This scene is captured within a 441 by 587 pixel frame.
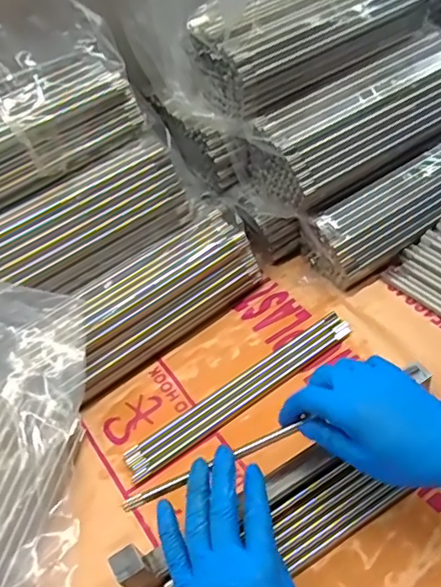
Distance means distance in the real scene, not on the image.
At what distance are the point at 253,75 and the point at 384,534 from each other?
399mm

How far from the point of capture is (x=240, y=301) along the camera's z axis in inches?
22.38

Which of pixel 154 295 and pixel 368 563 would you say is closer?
pixel 368 563

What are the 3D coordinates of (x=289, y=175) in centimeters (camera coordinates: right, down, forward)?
(6.4, -10.5, 51.0)

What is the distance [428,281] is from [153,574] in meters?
0.37

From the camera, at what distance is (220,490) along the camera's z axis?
13.88 inches

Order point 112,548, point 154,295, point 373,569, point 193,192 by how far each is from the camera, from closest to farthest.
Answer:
point 373,569
point 112,548
point 154,295
point 193,192

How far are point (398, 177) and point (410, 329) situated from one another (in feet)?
0.53

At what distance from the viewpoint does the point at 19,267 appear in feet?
1.69

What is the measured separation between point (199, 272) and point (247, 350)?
0.09 m

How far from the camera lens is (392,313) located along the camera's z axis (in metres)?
0.52

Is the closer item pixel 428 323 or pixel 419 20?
pixel 428 323

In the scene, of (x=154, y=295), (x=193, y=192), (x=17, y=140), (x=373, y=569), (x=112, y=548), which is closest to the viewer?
(x=373, y=569)

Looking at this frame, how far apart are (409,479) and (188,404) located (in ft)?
0.73

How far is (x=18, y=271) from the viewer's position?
515 mm

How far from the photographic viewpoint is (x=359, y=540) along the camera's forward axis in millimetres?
375

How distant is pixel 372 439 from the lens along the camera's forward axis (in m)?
0.34

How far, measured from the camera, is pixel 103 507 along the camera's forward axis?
43.7 centimetres

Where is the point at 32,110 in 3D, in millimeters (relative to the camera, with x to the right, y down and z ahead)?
(-145, -141, 477)

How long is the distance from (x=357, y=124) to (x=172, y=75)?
0.607 ft

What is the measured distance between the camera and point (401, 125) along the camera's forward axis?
0.56m

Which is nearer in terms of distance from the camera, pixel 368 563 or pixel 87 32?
pixel 368 563

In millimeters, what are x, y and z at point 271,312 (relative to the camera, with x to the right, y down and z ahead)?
(53, 21, 559)
